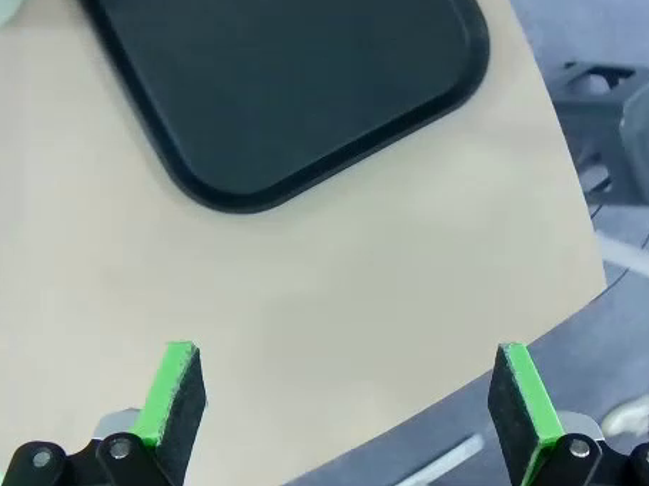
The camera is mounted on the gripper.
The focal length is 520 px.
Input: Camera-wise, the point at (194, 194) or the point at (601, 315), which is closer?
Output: the point at (194, 194)
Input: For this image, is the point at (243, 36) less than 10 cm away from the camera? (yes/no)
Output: no
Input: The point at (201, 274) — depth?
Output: 38.8 cm
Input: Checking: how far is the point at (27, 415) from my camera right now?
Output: 38.4 cm
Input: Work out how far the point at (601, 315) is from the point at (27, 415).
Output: 177.1 cm
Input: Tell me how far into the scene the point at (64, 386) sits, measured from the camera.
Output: 38.6 cm
